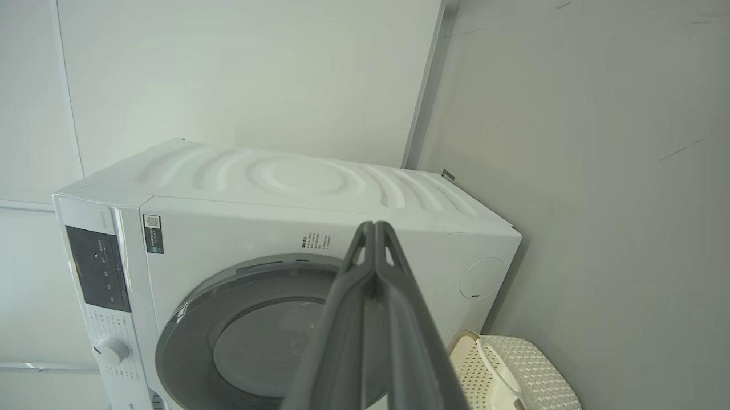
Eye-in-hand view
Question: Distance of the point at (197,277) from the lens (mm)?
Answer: 468 millimeters

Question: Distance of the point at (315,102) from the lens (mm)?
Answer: 959 millimeters

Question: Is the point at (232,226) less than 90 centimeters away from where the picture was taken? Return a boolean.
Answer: true

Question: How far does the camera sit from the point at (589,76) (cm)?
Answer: 48.1 centimeters

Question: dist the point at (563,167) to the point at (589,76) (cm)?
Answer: 16.3 centimeters

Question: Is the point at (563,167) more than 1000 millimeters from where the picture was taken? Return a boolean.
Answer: false

